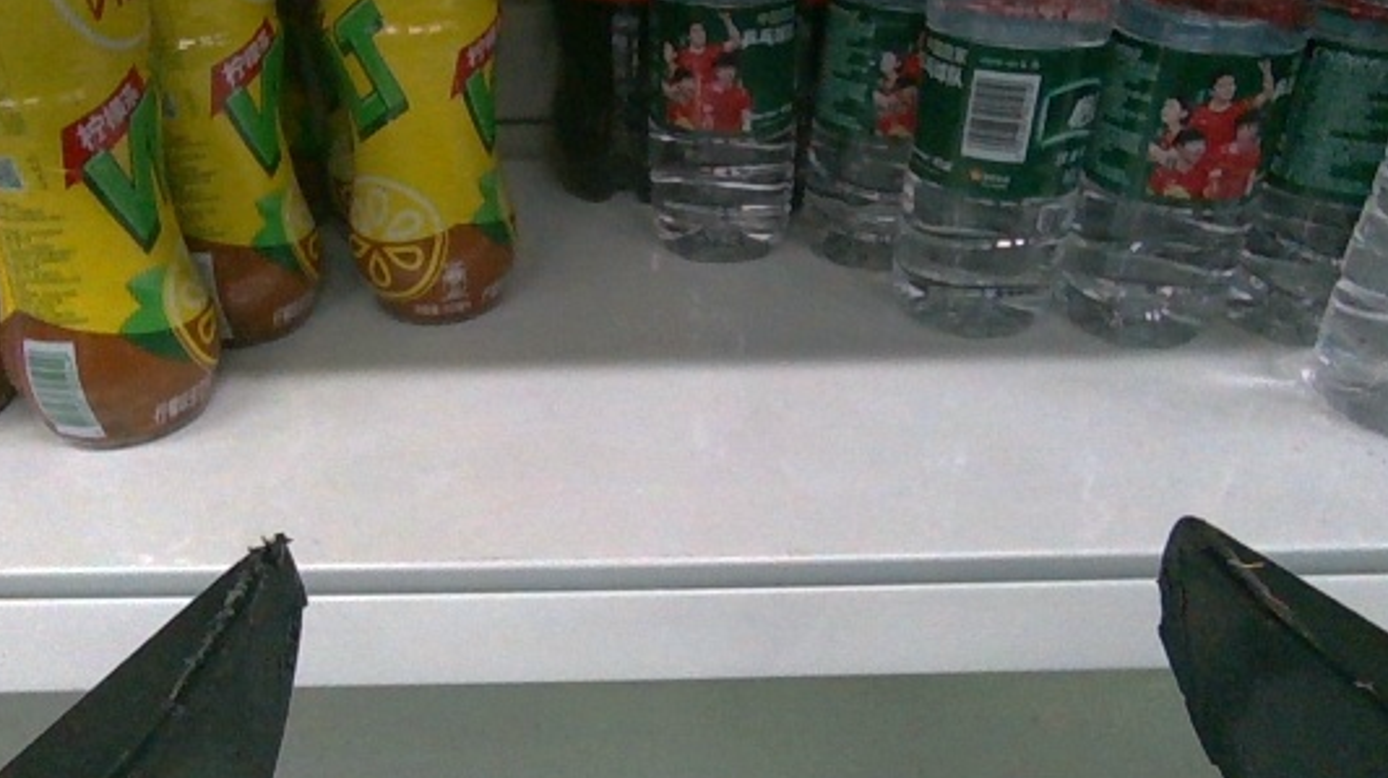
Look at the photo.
Prompt: Hey, how wide's the green wrap label located at (1009, 113), in metres? Return JSON.
Response: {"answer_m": 0.060}

Prompt: What is the depth value of the green wrap label located at (1009, 113), in metres? Return JSON.
Response: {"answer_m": 0.367}

